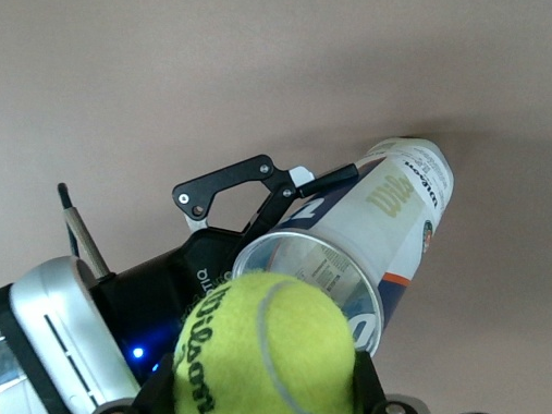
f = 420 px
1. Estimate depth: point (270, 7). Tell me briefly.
Point (270, 7) sits about 36.6 cm away.
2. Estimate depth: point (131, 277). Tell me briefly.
Point (131, 277) sits about 23.3 cm away.
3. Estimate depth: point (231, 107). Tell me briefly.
Point (231, 107) sits about 42.9 cm away.
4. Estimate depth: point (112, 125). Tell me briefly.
Point (112, 125) sits about 53.5 cm away.
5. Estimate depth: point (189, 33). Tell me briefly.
Point (189, 33) sits about 42.0 cm away.
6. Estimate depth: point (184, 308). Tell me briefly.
Point (184, 308) sits about 23.2 cm away.
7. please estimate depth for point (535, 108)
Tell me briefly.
Looks like 29.2 cm.
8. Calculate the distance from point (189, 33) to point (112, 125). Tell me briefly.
~17.9 cm
